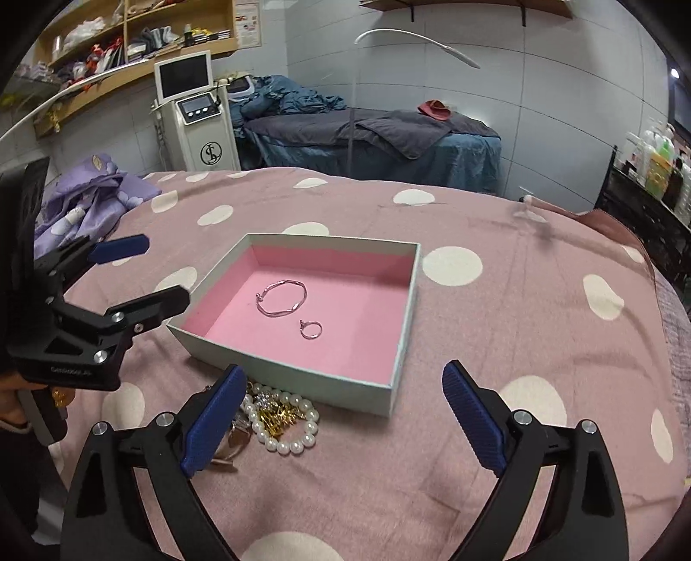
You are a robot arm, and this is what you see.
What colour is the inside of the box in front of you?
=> The inside of the box is pink.
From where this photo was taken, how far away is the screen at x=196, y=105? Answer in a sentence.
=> As far as I can tell, the screen at x=196, y=105 is 1002 mm from the camera.
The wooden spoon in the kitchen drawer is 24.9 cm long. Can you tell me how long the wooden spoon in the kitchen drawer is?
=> The wooden spoon is 24.9 cm long.
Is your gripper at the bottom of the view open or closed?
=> It is open.
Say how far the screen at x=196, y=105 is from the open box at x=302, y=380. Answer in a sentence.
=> In the real scene, the screen at x=196, y=105 and the open box at x=302, y=380 are separated by 1563 mm, point to point.
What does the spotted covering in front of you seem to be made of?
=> Soft fabric
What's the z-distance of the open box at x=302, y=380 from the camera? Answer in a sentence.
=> The distance from the camera to the open box at x=302, y=380 is 164 mm.
